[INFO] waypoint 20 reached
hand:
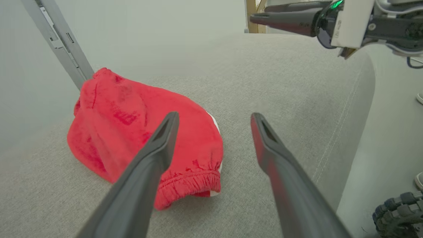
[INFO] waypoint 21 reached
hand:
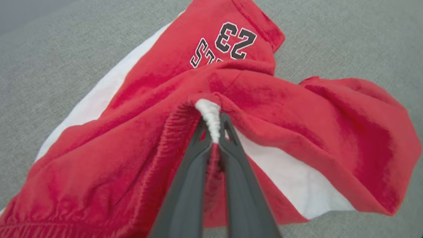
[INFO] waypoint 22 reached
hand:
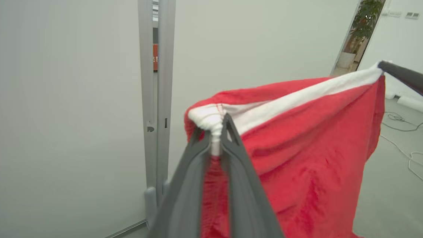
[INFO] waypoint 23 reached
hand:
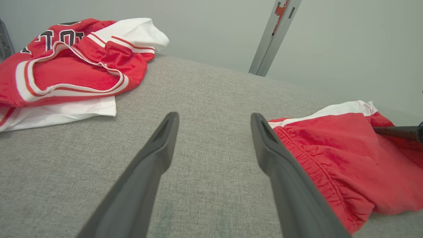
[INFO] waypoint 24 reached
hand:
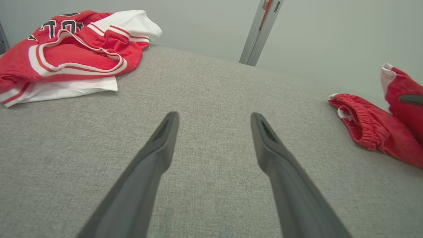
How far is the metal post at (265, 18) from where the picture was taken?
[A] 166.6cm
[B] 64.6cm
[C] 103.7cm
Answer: B
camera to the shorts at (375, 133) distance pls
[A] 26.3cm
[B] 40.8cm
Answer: A
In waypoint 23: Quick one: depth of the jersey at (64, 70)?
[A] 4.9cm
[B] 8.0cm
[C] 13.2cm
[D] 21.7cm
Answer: D
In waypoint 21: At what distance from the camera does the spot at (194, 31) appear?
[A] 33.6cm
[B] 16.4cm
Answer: B
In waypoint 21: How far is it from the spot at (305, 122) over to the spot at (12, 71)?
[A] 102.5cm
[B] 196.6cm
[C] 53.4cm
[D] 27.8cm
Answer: D
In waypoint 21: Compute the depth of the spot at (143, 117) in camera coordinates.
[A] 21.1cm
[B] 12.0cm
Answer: B
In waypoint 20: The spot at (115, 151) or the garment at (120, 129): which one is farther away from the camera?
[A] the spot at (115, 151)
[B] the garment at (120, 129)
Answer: B
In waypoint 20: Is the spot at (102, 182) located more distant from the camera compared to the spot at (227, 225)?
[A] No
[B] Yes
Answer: B
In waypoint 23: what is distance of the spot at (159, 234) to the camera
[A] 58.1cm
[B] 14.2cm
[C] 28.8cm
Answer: B
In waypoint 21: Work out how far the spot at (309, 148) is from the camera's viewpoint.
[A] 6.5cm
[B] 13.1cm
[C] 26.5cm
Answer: B
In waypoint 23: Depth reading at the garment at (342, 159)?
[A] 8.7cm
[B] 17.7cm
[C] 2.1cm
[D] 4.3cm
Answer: B
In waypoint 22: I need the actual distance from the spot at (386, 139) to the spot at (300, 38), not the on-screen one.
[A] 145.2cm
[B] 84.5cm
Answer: A
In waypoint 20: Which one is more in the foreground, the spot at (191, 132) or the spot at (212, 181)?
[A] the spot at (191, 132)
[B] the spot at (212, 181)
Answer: B
